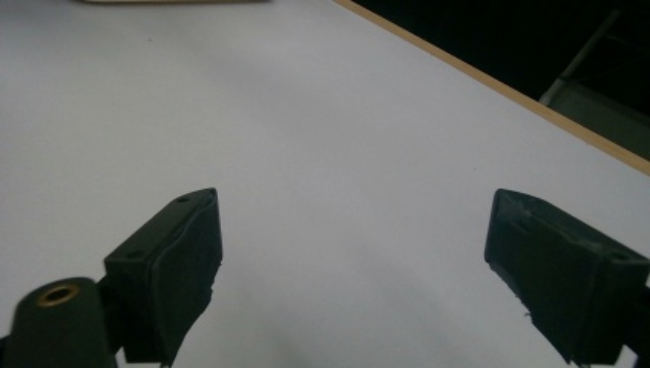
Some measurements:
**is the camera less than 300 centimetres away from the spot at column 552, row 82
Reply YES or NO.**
YES.

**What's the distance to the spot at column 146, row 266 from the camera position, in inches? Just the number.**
2.4

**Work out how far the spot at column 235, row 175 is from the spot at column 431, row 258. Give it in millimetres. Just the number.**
125

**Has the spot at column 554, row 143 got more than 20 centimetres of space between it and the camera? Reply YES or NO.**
YES.

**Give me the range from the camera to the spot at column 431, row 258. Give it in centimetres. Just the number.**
19.1

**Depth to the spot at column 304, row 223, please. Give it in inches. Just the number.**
7.4

